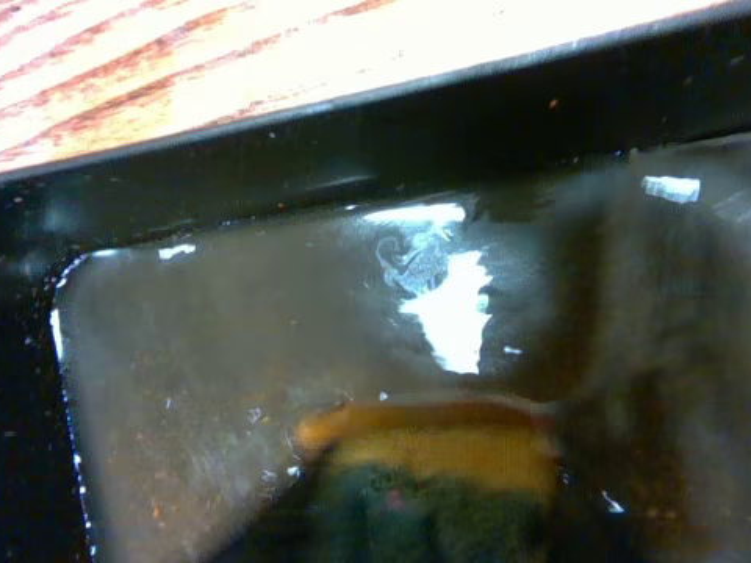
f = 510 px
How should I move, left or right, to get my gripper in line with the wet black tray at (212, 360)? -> Left.
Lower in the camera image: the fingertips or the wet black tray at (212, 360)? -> The fingertips.
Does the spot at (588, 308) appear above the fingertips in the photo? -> Yes.
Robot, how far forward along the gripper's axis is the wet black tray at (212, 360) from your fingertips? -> 0.016 metres.
